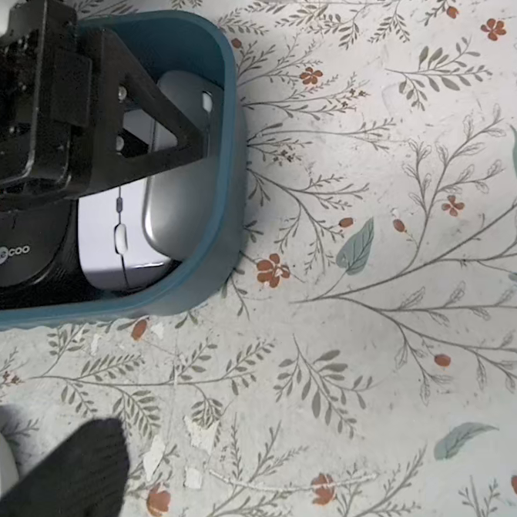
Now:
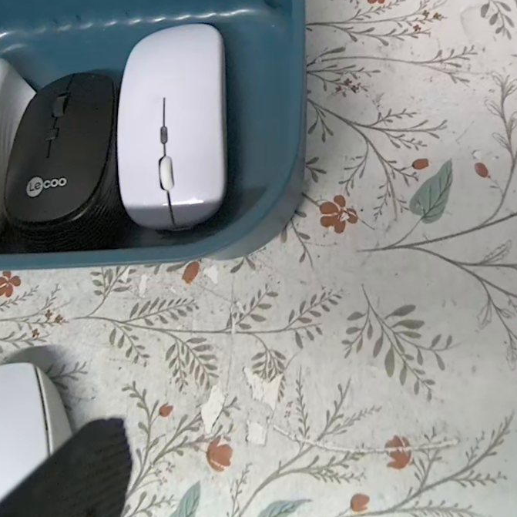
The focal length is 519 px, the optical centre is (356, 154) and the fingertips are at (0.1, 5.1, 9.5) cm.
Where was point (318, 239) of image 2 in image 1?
[255, 293]
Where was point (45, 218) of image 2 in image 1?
[8, 283]
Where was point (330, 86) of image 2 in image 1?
[269, 157]
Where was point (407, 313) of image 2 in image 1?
[333, 358]
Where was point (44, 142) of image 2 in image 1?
[10, 215]
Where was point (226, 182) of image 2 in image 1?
[175, 245]
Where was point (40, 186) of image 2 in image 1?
[5, 254]
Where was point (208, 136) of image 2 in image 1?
[159, 205]
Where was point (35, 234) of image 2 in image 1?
out of view
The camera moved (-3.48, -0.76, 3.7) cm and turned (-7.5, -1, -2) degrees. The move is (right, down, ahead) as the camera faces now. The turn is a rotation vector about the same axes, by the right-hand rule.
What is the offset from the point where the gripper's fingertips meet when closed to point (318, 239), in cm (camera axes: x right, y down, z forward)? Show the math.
Match in image 1: (255, 293)
Lens distortion: small
With the camera's turn undone = (255, 293) rotated by (7.5, 1, 2) degrees = (263, 219)
Parallax in x = 263 − 318 = -55 px
Pixels from centre = 263 − 356 = -93 px
Depth = (focal length × move right − pixels from centre × move ahead) ÷ parallax = (519 × (-3.48) − (-93) × 3.7) ÷ (-55) = (-1806.12 − (-344.1)) ÷ (-55) = -1462.02 ÷ (-55) = 26.6 cm
Right of the camera ≈ -1.9 cm
Down from the camera ≈ 4.1 cm
Offset = (right, down, depth) − fingertips = (-1.9, 4.1, 26.6) − (0.1, 5.1, 9.5) = (-2.0, -1.0, 17.1) cm
If I closed now, would that point be between the fingertips? no
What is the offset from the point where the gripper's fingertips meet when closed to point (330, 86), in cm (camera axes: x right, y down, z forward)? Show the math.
Match in image 1: (269, 157)
Lens distortion: small
With the camera's turn undone = (269, 157) rotated by (7.5, 1, 2) degrees = (279, 86)
Parallax in x = 279 − 330 = -51 px
Pixels from centre = 279 − 356 = -77 px
Depth = (focal length × move right − pixels from centre × move ahead) ÷ parallax = (519 × (-3.48) − (-77) × 3.7) ÷ (-51) = (-1806.12 − (-284.9)) ÷ (-51) = -1521.22 ÷ (-51) = 29.8 cm
Right of the camera ≈ -1.5 cm
Down from the camera ≈ -3.6 cm
Offset = (right, down, depth) − fingertips = (-1.5, -3.6, 29.8) − (0.1, 5.1, 9.5) = (-1.6, -8.7, 20.3) cm
If I closed now, would that point be between the fingertips? no
